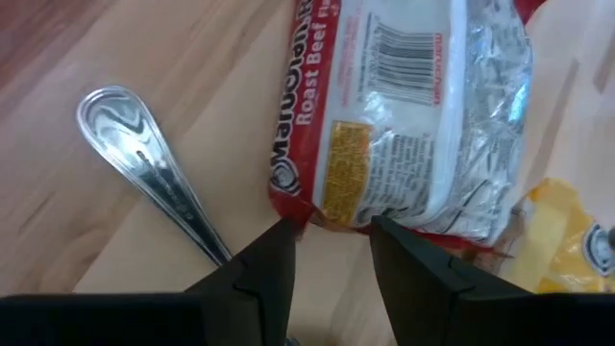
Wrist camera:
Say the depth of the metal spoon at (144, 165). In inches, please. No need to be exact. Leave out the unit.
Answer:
4
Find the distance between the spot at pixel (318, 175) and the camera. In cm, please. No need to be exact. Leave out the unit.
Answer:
10
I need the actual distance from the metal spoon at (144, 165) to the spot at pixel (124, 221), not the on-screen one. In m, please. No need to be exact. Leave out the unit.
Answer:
0.02
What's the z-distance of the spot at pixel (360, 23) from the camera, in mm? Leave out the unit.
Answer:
108
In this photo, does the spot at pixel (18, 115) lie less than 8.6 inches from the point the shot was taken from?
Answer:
Yes
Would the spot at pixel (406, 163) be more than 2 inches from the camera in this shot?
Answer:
Yes
